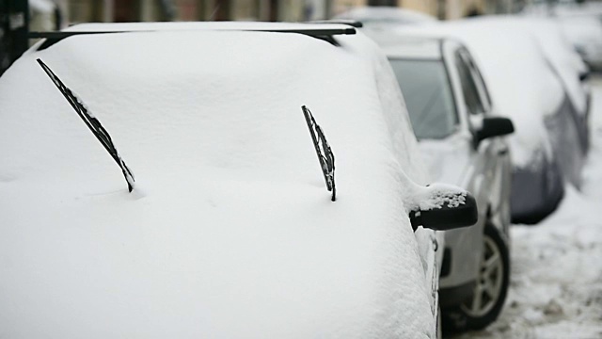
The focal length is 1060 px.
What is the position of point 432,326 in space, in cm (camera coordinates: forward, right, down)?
(307, 38, 46)

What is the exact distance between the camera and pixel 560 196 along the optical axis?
8961mm

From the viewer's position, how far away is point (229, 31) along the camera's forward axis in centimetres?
406

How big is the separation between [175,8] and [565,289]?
394 inches

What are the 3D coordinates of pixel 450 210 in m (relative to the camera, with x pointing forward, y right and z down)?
(3.50, 0.49, 0.14)

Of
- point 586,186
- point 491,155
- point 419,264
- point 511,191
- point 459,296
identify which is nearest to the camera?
point 419,264

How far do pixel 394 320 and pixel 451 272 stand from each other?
261 cm

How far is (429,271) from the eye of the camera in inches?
142

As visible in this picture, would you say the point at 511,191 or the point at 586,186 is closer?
the point at 511,191

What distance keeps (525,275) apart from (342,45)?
3.82m

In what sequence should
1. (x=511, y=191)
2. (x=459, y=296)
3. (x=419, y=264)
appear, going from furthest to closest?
(x=511, y=191), (x=459, y=296), (x=419, y=264)

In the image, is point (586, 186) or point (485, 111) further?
point (586, 186)

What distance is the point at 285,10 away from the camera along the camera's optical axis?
71.7 ft

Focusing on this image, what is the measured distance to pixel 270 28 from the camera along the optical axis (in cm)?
413

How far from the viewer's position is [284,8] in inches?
860

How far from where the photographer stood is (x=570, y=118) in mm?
10438

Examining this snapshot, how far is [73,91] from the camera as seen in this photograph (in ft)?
12.4

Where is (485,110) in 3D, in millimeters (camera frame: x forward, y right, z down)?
(7094, 1242, -395)

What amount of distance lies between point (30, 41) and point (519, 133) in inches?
153

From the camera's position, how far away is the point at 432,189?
3.58 m

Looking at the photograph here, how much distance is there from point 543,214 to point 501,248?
251 centimetres

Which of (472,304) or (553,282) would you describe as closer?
(472,304)

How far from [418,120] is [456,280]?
4.18ft
